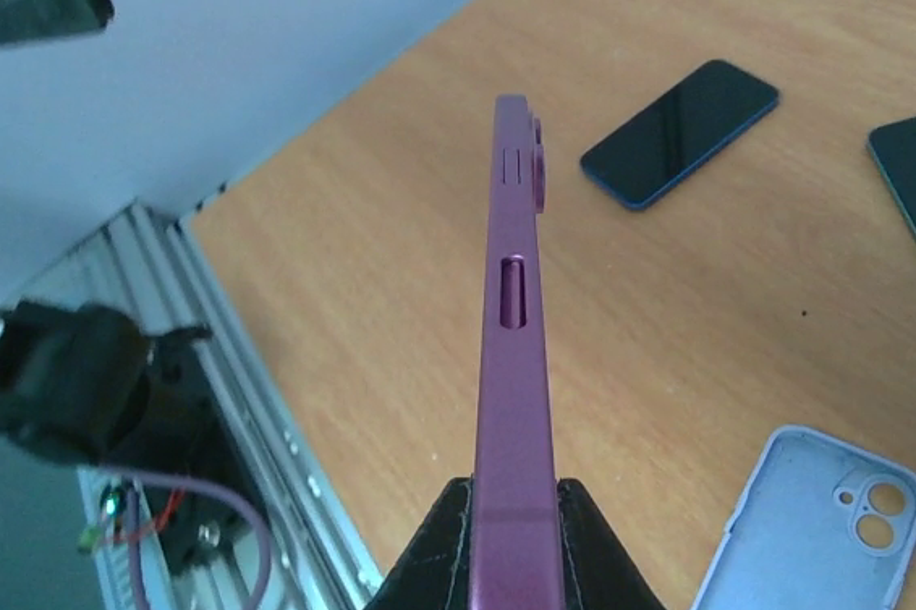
1. If the hand sits mid-frame, which side of it, right or left, has less room to spare because of the case located at (803, 581)? Format: JSON
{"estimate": "right"}
2. Would a small pan to the right move the phone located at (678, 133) closer to the edge of the picture? Format: JSON
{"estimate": "no"}
